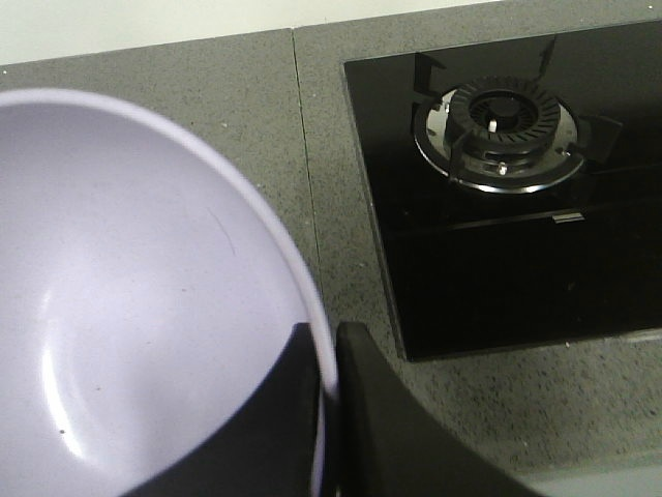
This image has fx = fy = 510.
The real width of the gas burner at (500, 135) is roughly 16.2cm.
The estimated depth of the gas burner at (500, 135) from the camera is 49.4cm.
